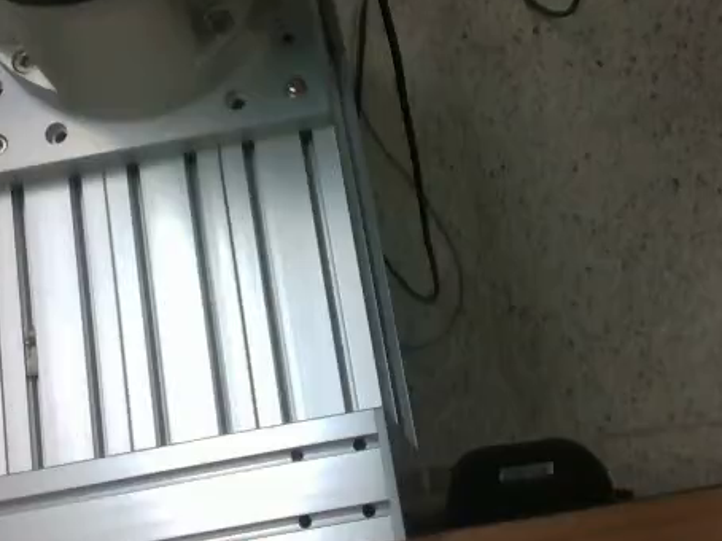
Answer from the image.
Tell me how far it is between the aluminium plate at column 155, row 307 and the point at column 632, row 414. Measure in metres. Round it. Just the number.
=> 0.9
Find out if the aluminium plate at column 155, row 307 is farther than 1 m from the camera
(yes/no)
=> no
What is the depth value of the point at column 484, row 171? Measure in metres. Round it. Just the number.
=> 1.3
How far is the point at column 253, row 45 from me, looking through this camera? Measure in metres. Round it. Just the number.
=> 0.5
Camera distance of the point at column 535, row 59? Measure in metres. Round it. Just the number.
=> 1.3
